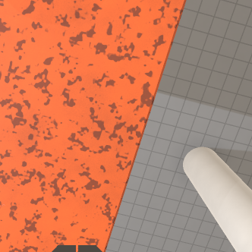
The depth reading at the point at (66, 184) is 12.5 in.
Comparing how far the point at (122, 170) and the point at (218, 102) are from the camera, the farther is the point at (218, 102).
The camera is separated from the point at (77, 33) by 11.2 in.
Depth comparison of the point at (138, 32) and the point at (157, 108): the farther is the point at (157, 108).
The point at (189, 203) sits 40.1 in from the camera.
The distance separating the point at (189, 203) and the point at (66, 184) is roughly 29.5 in.
